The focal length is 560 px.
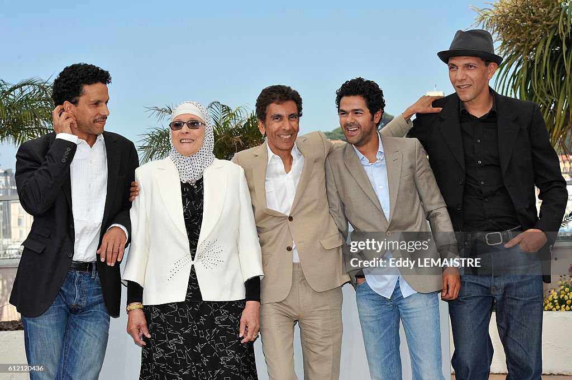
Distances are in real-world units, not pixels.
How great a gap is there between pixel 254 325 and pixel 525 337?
1.40 m

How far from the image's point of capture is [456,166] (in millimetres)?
2986

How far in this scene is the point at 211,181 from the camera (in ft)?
9.09

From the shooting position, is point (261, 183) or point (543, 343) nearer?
point (261, 183)

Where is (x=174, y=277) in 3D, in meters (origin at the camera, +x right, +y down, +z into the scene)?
(-0.52, 0.41, 2.64)

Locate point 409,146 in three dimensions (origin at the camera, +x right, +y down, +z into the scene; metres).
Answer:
(0.66, -0.23, 3.01)

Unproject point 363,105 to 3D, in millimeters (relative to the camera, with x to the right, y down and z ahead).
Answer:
(411, -451, 3000)

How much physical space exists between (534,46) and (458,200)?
4170 mm

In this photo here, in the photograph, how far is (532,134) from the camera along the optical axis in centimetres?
297

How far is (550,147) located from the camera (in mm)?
2990

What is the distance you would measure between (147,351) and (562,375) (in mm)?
4443

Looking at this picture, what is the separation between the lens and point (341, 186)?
3.04 metres

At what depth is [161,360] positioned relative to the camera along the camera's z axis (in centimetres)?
263

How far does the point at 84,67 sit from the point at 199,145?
0.65 metres

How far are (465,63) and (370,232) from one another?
106 cm

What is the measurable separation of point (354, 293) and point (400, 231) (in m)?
0.91

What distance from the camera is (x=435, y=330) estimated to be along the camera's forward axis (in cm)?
289

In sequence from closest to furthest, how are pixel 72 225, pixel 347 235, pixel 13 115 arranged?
pixel 72 225 → pixel 347 235 → pixel 13 115

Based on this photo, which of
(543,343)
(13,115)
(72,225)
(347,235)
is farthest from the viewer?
(13,115)

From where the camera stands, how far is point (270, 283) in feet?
9.49

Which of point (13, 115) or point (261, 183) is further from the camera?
point (13, 115)

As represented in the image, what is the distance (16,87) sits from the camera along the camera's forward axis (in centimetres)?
748
